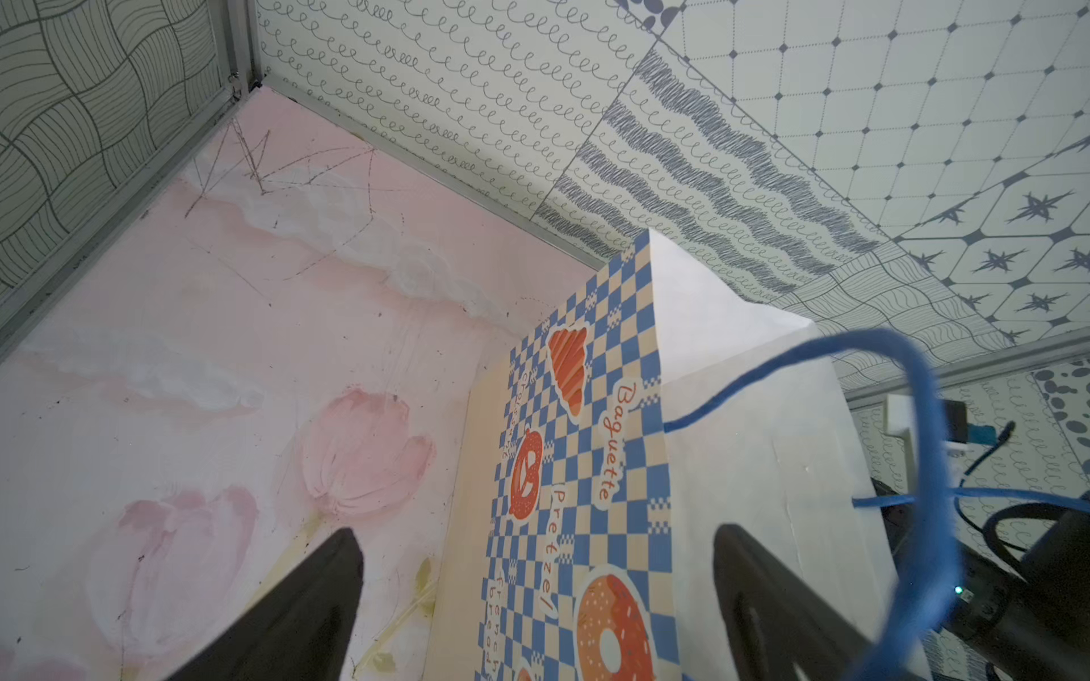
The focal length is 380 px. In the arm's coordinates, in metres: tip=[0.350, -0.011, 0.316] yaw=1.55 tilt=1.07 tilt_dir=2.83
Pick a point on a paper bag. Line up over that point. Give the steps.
Paper bag: pixel (611, 497)
Going straight down, the gripper lands at: (375, 566)
Error right in the picture ≈ 0.066 m
Error up in the picture ≈ 0.023 m
Picture right, in the arm's axes = (cos(yaw), sin(yaw)) = (cos(1.55), sin(1.55)) = (0.021, 1.000)
Picture up, in the arm's axes = (-sin(yaw), cos(yaw)) = (-1.000, 0.021)
Move = error right × picture right + error up × picture up = 0.066 × (0.021, 1.000) + 0.023 × (-1.000, 0.021) = (-0.022, 0.066) m
New position = tip + move = (0.350, -0.011) + (-0.022, 0.066) = (0.328, 0.055) m
Distance to move = √((-0.022)² + 0.066²) = 0.070 m
Lined up already (within 0.02 m)? 0.070 ≥ 0.02, so no
